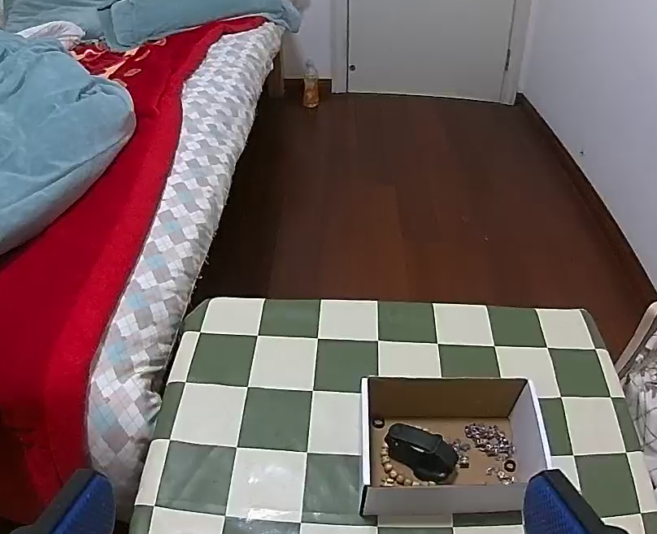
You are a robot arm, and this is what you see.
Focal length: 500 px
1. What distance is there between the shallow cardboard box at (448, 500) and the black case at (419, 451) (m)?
Looks like 0.056 m.
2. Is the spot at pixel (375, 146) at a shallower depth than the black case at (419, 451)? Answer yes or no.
no
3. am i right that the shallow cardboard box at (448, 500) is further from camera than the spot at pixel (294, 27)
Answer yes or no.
no
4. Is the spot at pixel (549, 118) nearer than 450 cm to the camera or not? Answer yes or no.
yes
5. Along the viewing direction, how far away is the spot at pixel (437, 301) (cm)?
It's roughly 128.6 cm from the lens.
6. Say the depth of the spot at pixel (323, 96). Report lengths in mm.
Maybe 2346 mm.
